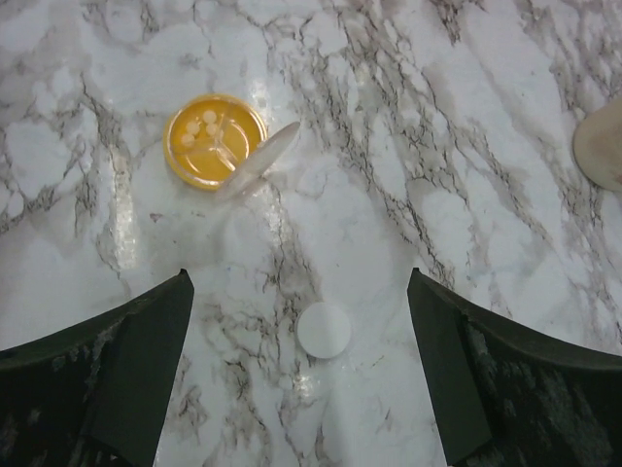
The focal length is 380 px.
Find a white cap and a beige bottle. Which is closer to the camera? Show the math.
White cap: at (323, 326), depth ≈ 27.0 cm
Beige bottle: at (597, 143), depth ≈ 32.0 cm
Compare the depths: 27.0 < 32.0
Closer to the camera: white cap
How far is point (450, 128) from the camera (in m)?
0.330
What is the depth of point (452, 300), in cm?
11.3
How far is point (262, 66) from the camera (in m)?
0.312
